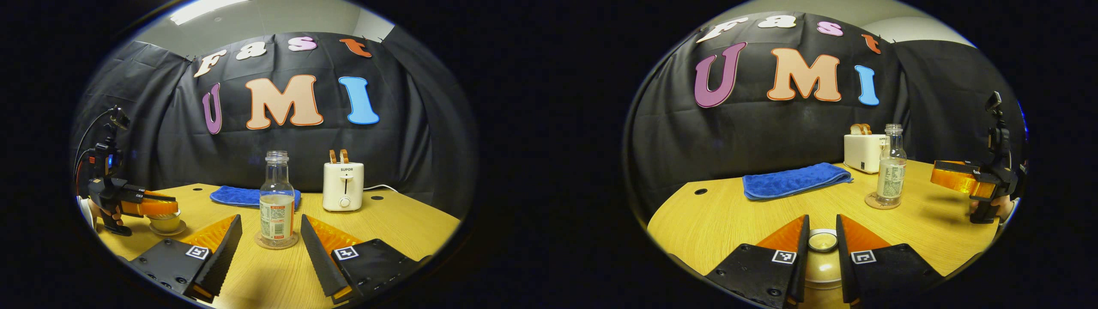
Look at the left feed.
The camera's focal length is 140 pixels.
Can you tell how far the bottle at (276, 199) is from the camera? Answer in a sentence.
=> The depth of the bottle at (276, 199) is 20 cm.
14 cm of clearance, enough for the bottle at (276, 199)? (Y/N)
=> Y
